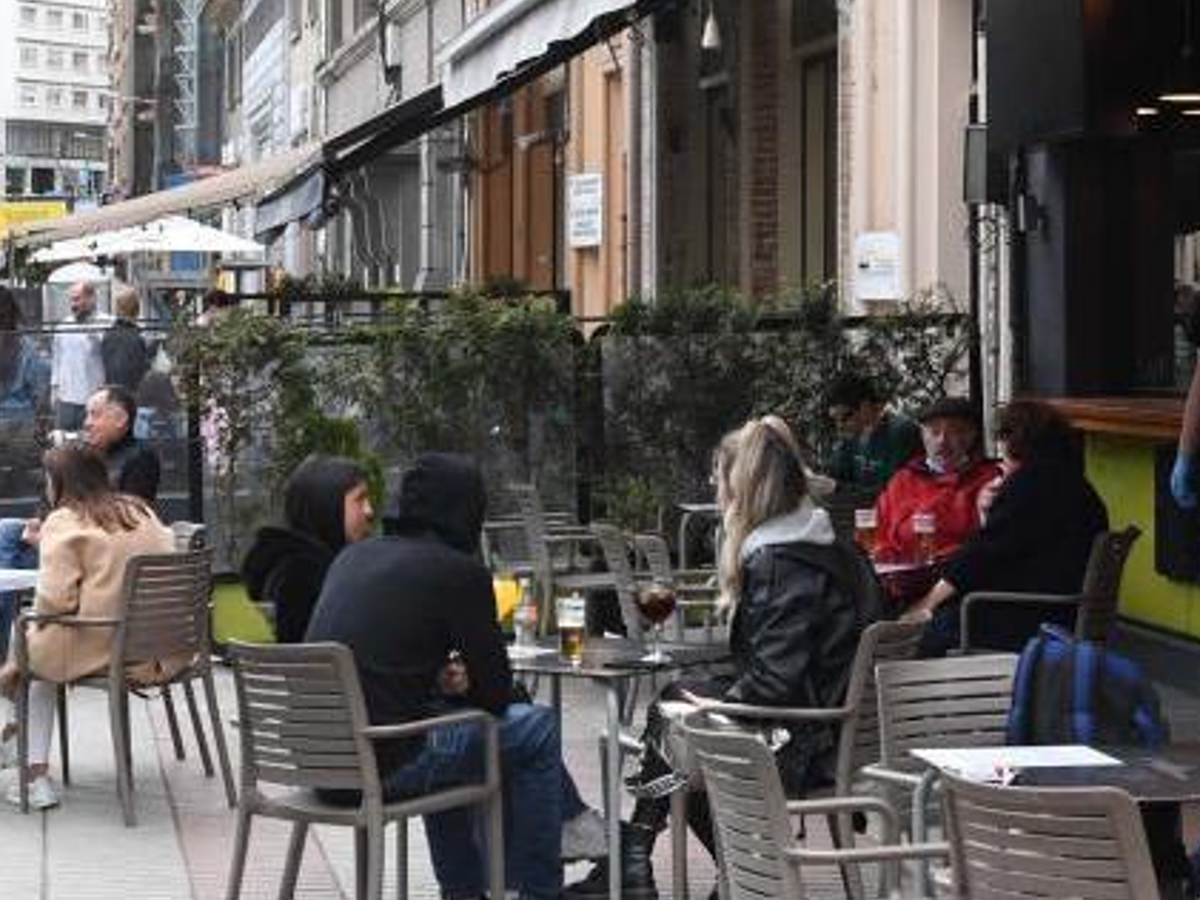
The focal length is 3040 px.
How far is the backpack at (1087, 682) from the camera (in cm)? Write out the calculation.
Edges: (1007, 718), (1167, 718)
True span ≈ 37.8 cm
Apparent span = 1167 − 1007 = 160 px
Distance from the camera = focal length × true span / apparent span = 3040 × 37.8 / 160 = 718.2 cm
